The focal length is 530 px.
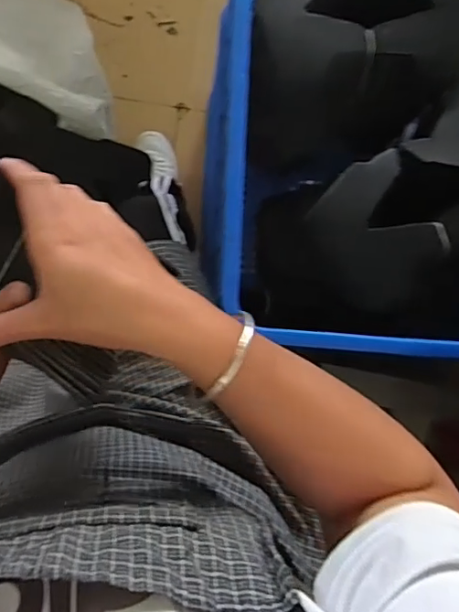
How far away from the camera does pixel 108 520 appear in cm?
26.7

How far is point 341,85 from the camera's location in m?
0.66

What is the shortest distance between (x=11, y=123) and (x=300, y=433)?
0.88m

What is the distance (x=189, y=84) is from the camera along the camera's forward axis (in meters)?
1.18

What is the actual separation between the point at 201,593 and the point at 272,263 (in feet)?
1.92

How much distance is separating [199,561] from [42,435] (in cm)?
32.0

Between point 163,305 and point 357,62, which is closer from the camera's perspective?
point 163,305

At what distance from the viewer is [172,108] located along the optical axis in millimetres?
1182

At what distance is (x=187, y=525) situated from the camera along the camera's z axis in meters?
0.27

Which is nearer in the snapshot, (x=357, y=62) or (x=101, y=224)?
(x=101, y=224)

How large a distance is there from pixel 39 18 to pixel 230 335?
2.903ft

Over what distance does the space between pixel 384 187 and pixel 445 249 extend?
0.318 feet

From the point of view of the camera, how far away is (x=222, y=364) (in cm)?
31.0

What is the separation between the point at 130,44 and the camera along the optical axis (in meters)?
1.16

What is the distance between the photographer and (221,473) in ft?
1.62

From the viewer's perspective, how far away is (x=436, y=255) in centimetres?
63.5

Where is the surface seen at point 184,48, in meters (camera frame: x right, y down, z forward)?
(-0.111, -0.601, 1.183)

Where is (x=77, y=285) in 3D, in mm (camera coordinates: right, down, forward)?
(-87, -12, 288)

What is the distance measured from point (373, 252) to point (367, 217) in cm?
4.2

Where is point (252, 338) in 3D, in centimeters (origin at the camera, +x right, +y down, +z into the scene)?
(1.1, 1.8, 32.1)
